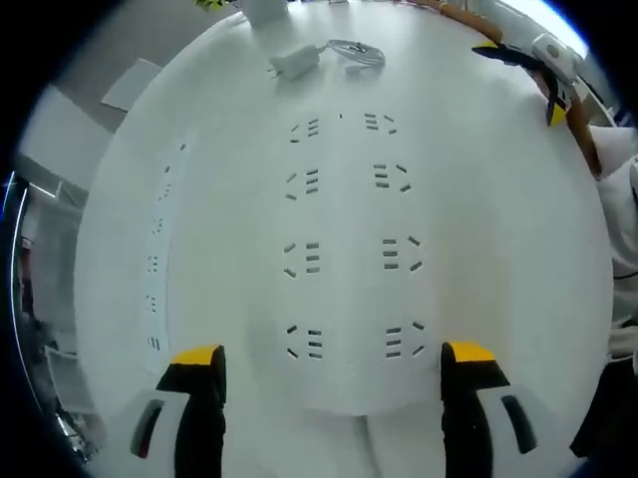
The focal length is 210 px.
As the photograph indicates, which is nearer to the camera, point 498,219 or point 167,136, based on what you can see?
point 498,219

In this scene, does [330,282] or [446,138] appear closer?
[330,282]

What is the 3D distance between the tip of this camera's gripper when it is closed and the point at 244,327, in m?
0.058

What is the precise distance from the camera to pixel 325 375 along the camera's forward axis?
9.5cm

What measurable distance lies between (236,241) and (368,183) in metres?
0.103

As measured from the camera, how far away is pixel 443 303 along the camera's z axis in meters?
0.121

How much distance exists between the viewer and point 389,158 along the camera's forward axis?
0.115m

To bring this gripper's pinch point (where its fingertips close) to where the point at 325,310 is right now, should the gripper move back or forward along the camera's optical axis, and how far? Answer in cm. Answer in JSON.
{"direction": "back", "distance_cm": 2.1}

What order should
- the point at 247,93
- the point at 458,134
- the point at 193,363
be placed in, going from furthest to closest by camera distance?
1. the point at 247,93
2. the point at 458,134
3. the point at 193,363

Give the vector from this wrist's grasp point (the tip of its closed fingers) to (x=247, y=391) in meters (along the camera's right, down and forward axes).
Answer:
(-0.059, 0.058, 0.003)

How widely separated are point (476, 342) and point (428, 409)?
0.060 meters

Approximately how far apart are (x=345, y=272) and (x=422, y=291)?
0.042 meters

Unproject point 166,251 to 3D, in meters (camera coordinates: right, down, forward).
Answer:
(-0.156, 0.001, 0.162)

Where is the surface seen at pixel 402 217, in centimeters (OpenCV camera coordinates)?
(4.0, -1.8, 10.8)

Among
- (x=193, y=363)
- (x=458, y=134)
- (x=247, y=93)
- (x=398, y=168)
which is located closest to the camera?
(x=193, y=363)

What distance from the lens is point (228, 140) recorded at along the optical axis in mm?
174

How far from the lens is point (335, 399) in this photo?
0.092 metres

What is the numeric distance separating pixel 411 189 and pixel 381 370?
10.1 cm

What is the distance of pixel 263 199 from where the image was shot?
15.0 centimetres

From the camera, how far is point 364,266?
0.339 ft

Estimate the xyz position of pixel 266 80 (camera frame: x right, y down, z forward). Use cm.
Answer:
(-7.6, -21.1, 19.0)

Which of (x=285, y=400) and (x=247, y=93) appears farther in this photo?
(x=247, y=93)

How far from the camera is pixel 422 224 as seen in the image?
10.9cm

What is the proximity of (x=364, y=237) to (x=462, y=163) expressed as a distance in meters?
0.115

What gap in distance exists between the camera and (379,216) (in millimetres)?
108

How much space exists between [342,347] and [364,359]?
1.3cm

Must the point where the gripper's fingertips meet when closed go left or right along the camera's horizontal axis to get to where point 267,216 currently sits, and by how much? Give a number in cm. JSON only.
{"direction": "left", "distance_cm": 4.0}
